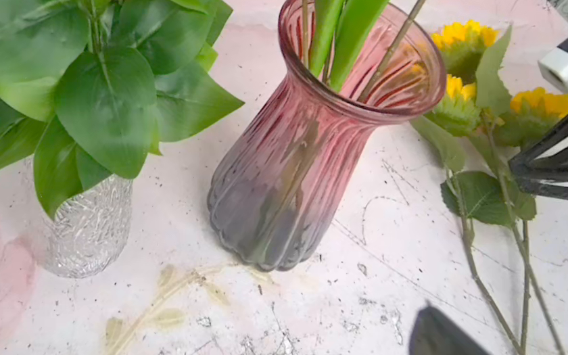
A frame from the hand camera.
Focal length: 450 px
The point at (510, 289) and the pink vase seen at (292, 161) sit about 29 centimetres from each other.
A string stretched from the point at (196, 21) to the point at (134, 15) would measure 3 centimetres.
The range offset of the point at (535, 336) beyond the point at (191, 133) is 26 centimetres.
